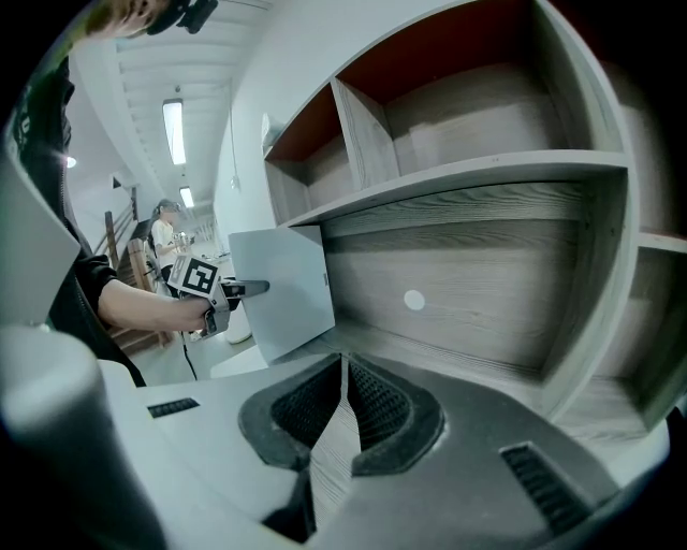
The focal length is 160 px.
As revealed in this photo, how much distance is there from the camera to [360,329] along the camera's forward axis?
1.582 ft

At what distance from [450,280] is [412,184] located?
8.34 inches

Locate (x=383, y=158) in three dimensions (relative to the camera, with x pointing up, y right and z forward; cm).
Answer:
(20.4, 6.9, 24.4)

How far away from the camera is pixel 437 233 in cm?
27.5

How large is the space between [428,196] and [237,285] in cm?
39.6

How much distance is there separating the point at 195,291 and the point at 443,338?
0.51 metres

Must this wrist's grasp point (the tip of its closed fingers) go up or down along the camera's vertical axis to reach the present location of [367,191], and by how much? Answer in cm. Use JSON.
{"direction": "up", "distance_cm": 16.5}

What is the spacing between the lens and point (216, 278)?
250 millimetres

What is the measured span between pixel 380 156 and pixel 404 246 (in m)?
0.18

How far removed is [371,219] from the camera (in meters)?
0.35

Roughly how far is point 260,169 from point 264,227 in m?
0.34

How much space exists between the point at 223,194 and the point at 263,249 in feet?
7.49

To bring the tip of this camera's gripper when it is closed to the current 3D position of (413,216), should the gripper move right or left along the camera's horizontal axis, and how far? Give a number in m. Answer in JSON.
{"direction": "right", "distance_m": 0.137}

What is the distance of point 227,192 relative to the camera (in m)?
1.57

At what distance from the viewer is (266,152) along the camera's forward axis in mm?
359

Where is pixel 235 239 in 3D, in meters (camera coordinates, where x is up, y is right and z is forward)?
(0.077, -0.233, 0.306)

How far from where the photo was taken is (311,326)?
45.9cm

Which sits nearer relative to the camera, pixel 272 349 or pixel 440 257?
pixel 440 257

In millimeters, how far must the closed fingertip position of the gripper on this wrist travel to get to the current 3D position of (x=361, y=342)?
348

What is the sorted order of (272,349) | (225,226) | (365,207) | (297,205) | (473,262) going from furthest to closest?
1. (225,226)
2. (297,205)
3. (272,349)
4. (365,207)
5. (473,262)

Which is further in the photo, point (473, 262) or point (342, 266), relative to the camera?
point (342, 266)

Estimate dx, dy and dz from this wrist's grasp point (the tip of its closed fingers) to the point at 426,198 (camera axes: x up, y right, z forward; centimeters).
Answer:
(18.7, 15.0, 14.3)

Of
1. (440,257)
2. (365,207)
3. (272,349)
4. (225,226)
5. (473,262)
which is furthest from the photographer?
(225,226)

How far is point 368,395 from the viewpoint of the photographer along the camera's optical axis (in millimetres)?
81

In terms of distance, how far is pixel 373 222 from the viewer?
1.151 ft

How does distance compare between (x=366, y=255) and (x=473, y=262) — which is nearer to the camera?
(x=473, y=262)

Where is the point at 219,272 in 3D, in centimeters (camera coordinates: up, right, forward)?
(0.5, -22.8, 25.5)
